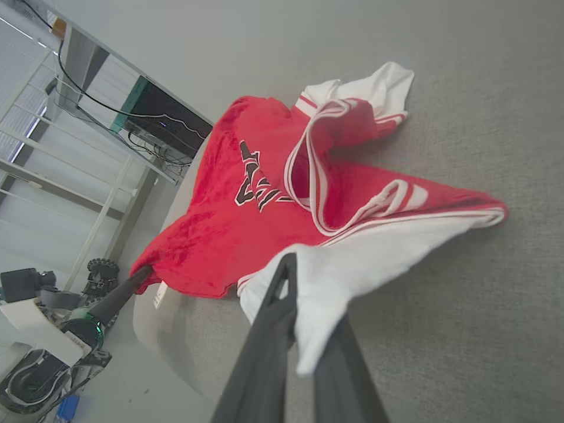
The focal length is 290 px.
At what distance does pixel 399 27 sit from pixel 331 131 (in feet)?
0.586

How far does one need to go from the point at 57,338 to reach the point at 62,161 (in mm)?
2208

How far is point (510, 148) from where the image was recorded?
0.145 meters

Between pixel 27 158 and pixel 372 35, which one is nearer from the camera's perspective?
pixel 372 35

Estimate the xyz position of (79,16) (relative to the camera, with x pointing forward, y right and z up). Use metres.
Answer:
(0.809, -0.569, 0.549)

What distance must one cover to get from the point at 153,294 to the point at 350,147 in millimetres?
424

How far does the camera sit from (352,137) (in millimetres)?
214

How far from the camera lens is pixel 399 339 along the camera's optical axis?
15.5 centimetres

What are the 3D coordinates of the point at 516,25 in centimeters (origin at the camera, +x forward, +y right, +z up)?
(17.6, 15.3, 12.2)

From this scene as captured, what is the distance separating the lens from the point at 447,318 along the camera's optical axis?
14.0cm

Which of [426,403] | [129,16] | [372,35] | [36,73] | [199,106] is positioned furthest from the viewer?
[36,73]

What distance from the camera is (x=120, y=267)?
2098mm

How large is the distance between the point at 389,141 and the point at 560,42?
0.109 m

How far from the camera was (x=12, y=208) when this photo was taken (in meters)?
1.920

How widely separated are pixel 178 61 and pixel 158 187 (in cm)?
146.3

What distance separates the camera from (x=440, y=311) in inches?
5.64

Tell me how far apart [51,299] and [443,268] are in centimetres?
37.8

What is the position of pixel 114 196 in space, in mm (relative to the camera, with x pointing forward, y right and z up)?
(2215, -1253, 112)

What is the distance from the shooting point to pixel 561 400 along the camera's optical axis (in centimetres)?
10.0

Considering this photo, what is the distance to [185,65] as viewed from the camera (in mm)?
905

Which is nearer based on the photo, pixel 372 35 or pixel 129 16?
pixel 372 35

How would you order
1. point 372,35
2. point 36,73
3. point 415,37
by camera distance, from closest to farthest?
point 415,37, point 372,35, point 36,73

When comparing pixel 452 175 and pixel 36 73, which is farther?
pixel 36 73
